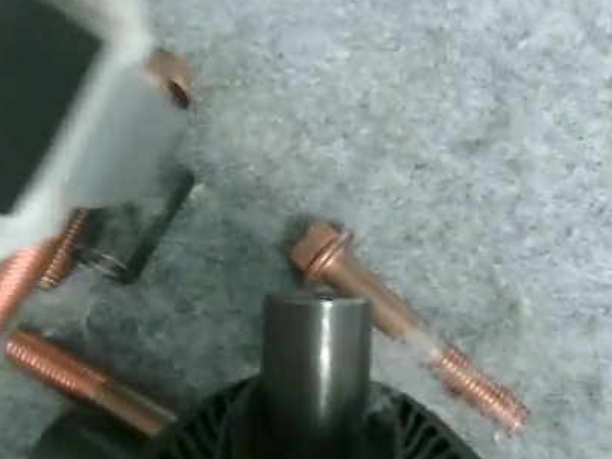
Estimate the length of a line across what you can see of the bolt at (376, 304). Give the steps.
Actual size ≈ 6.3 cm
Edge pixels: (306, 236), (489, 415)
Apparent size = sqrt((489 - 306)^2 + (415 - 236)^2) = 256 px
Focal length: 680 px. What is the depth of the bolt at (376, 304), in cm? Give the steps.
Distance = focal length * actual size / apparent size = 680 * 6.3 / 256 = 16.7 cm
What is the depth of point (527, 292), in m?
0.18
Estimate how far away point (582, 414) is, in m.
0.17
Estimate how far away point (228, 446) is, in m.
0.11
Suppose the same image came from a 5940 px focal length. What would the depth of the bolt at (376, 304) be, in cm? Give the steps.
Distance = focal length * actual size / apparent size = 5940 * 6.3 / 256 = 146.2 cm
